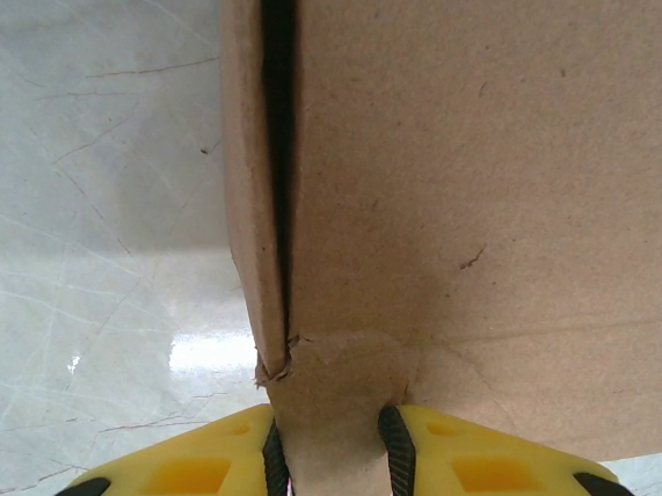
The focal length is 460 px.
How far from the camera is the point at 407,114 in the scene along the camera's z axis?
84 millimetres

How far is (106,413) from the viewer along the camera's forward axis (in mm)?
130

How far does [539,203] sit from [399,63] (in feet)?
0.149

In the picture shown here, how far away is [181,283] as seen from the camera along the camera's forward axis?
0.121 m

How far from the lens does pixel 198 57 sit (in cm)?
10.3

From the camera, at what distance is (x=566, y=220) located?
0.338ft

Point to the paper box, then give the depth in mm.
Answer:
(493, 187), 95 mm

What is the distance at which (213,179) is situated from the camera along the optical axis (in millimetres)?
114

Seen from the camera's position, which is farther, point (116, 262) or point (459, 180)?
point (116, 262)

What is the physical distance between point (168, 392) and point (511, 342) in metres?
0.096

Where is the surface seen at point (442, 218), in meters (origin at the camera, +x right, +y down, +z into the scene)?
(0.023, -0.006, 0.096)

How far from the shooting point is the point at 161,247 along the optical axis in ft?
0.382

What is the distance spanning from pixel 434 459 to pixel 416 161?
0.053 meters

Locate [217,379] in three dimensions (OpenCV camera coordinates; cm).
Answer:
(-3.4, 3.9, 13.4)

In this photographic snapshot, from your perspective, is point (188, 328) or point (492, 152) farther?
point (188, 328)

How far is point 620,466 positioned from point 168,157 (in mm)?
222

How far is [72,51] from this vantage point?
0.319ft
